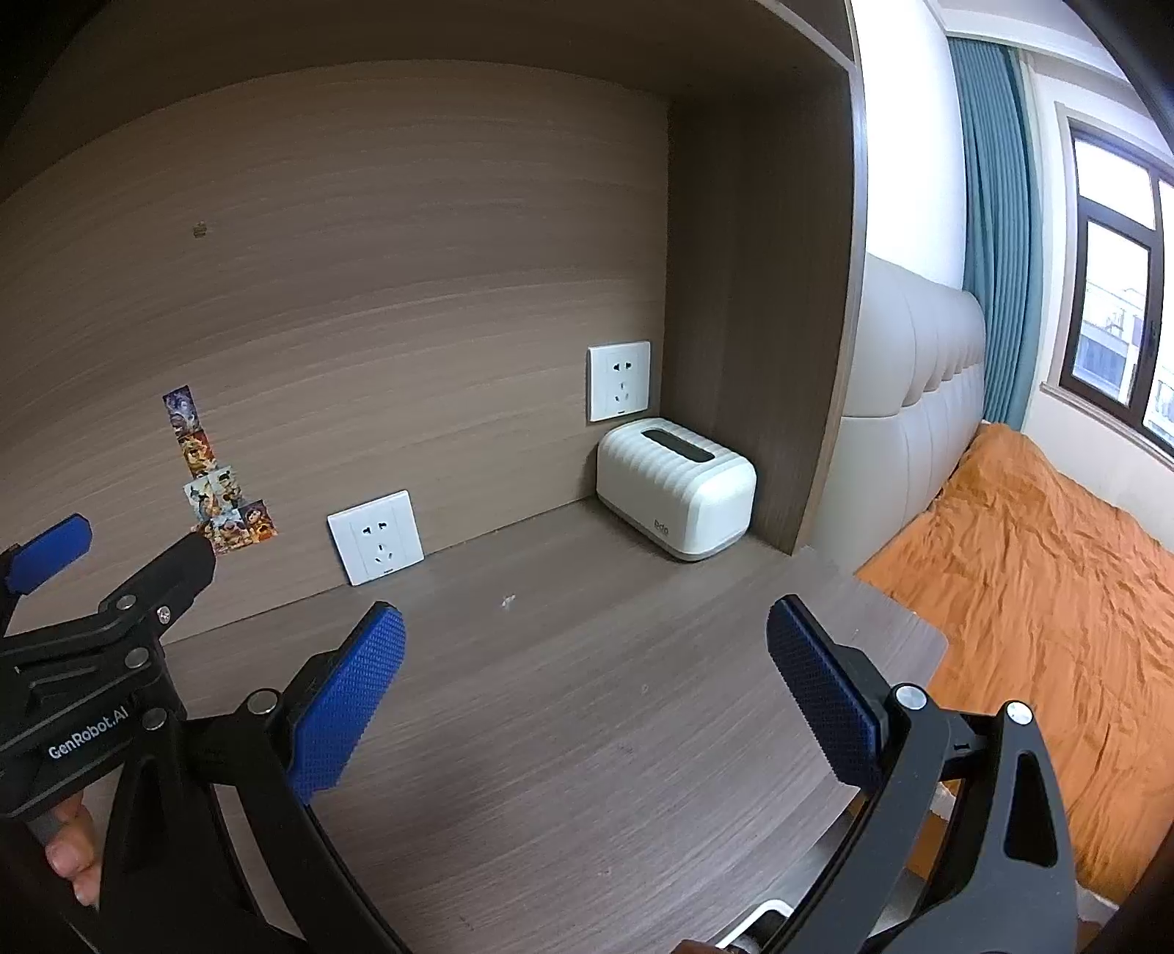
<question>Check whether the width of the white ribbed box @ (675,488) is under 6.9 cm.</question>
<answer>no</answer>
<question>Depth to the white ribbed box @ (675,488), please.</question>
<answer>Somewhere near 42.8 cm.</answer>
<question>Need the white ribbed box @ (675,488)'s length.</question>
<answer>Roughly 19.1 cm.</answer>
